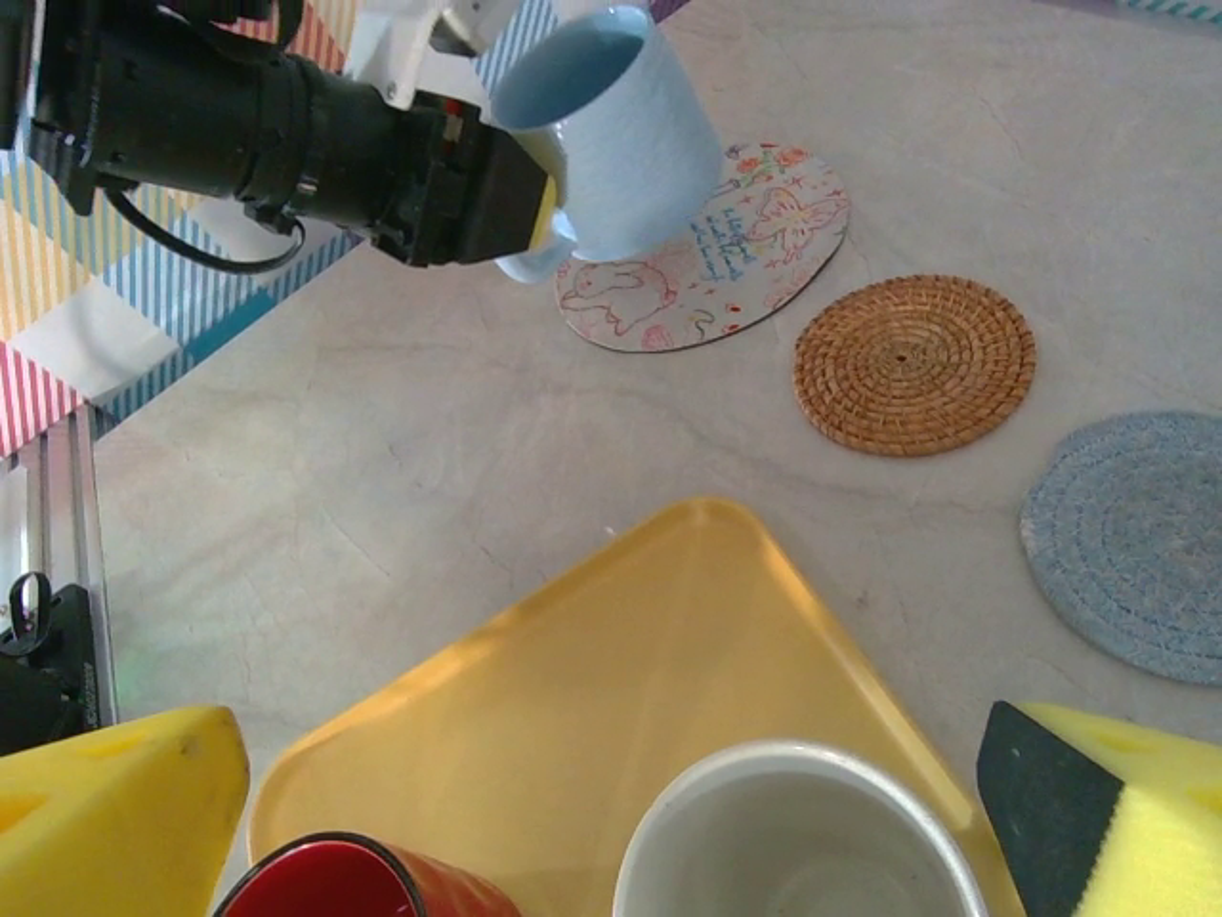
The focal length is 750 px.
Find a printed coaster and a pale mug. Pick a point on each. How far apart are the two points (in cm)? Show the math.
Printed coaster: at (745, 239), depth: about 44.4 cm
Pale mug: at (793, 843), depth: about 23.8 cm
Gap in the image plane: about 25.5 cm
Depth gap = 44.4 - 23.8 = 20.6 cm
Straight-line distance = sqrt(gap in the image plane^2 + depth gap^2) = sqrt(25.5^2 + 20.6^2) = 32.8 cm
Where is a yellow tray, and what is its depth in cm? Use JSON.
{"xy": [631, 648], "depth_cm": 32.8}
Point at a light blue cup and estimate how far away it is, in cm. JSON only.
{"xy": [608, 130], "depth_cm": 33.9}
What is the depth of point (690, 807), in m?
0.19
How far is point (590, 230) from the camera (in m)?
0.38
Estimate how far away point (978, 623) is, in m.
0.28
